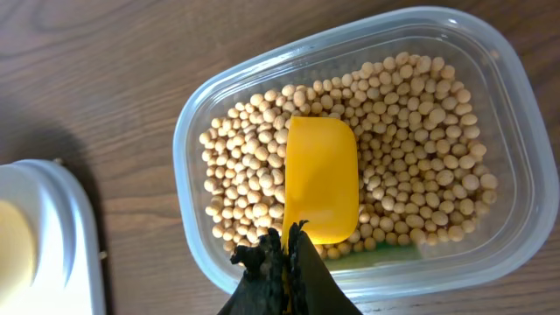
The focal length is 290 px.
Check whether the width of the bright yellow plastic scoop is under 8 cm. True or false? true
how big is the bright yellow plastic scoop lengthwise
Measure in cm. About 5.8 cm, I think.
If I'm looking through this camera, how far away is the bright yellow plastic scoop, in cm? Maybe 13.1 cm.
